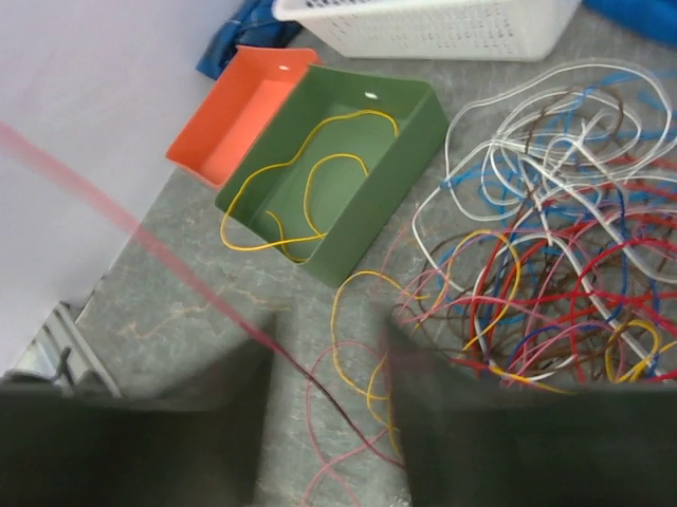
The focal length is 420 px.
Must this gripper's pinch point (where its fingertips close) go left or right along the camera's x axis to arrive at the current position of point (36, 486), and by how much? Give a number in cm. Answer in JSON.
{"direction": "left", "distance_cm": 2.4}

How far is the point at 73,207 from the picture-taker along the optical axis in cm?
67.0

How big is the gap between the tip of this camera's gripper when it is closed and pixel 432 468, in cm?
7.2

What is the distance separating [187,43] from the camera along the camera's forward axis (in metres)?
0.718

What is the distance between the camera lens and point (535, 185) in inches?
11.84

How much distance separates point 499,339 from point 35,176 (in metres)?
0.685

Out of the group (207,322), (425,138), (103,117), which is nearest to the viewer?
(425,138)

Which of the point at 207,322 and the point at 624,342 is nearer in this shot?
the point at 624,342

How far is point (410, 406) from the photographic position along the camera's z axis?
0.347 feet

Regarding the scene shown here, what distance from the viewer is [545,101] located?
0.360 meters

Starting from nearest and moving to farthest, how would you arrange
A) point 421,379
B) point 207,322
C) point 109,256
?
point 421,379, point 207,322, point 109,256

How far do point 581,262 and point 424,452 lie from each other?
0.818ft

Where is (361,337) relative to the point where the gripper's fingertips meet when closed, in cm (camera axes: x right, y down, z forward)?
(2.3, 5.1, 21.1)

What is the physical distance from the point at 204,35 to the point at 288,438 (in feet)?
2.287

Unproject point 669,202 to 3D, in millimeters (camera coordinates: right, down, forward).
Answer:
(223, -35, 274)

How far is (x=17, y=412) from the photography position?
0.034m

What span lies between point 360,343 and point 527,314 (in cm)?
13.7

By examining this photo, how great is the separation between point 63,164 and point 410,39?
55.6cm

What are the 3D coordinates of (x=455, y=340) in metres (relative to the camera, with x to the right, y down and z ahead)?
(0.090, 0.065, 0.313)

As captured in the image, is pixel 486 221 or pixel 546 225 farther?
pixel 486 221

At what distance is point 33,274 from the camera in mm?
659

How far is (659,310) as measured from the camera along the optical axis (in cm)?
25.0

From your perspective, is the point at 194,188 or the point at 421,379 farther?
the point at 194,188

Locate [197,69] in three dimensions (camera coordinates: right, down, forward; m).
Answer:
(-0.251, -0.335, 0.740)

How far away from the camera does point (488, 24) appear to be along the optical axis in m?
0.348

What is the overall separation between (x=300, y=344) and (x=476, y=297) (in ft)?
0.564

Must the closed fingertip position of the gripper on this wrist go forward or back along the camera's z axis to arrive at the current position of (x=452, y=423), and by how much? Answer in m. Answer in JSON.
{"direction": "back", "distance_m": 0.080}
